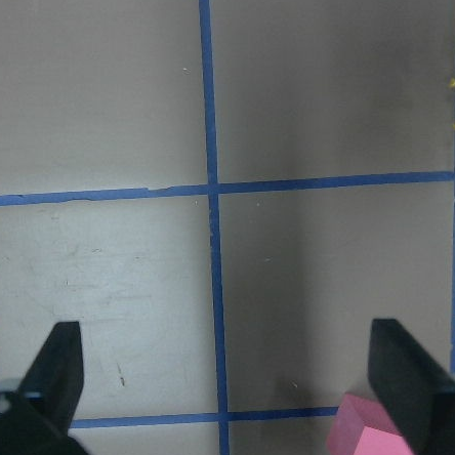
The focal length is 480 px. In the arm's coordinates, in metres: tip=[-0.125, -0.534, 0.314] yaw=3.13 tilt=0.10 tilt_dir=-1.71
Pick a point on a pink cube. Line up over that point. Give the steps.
Pink cube: pixel (363, 435)
Going straight down, the gripper lands at: (206, 219)
Error right in the picture ≈ 0.139 m
Error up in the picture ≈ -0.190 m
Picture right, in the arm's axes = (cos(yaw), sin(yaw)) = (cos(3.13), sin(3.13)) = (-1.000, 0.012)
Picture up, in the arm's axes = (-sin(yaw), cos(yaw)) = (-0.012, -1.000)
Move = error right × picture right + error up × picture up = 0.139 × (-1.000, 0.012) + (-0.190) × (-0.012, -1.000) = (-0.137, 0.192) m
Target = tip + move = (-0.125, -0.534) + (-0.137, 0.192) = (-0.262, -0.342) m
Distance to move = √((-0.137)² + 0.192²) = 0.236 m
Lined up before the move (within 0.02 m)? 0.236 ≥ 0.02, so no
